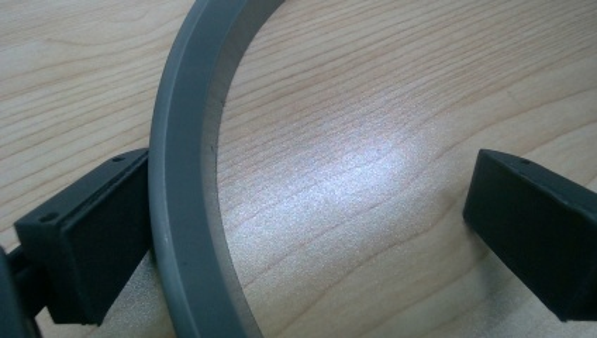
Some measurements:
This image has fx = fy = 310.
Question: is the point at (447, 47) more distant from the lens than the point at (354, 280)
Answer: yes

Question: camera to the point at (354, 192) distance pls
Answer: 9.9 cm

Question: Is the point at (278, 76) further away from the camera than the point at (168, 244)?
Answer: yes

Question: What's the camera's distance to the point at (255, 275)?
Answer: 8.9 cm

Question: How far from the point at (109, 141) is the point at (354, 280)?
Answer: 9.3 cm

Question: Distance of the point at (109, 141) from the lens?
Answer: 10.5 cm

